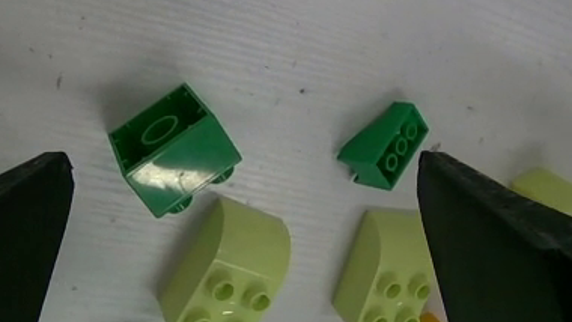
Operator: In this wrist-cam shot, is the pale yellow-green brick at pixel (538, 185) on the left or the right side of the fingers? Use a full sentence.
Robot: Horizontally, the pale yellow-green brick at pixel (538, 185) is offset from the gripper to the right.
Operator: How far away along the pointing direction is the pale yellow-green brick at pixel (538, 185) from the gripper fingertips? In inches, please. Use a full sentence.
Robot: The gripper's remaining advance to be level with the pale yellow-green brick at pixel (538, 185) is 2.2 inches.
